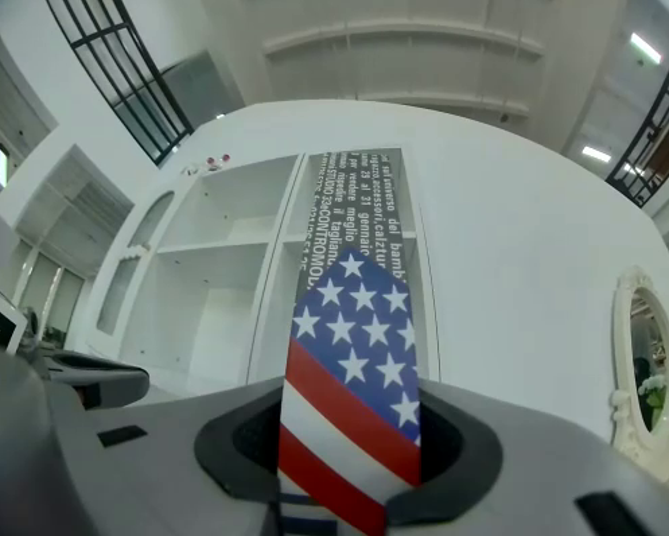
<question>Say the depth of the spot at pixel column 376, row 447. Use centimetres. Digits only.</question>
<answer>6.0</answer>
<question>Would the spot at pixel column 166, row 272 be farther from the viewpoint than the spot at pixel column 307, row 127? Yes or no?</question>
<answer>No</answer>
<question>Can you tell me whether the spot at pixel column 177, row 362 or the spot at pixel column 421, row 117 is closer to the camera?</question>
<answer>spot at pixel column 177, row 362</answer>
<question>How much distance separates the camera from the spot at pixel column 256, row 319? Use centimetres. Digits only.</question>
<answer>33.9</answer>
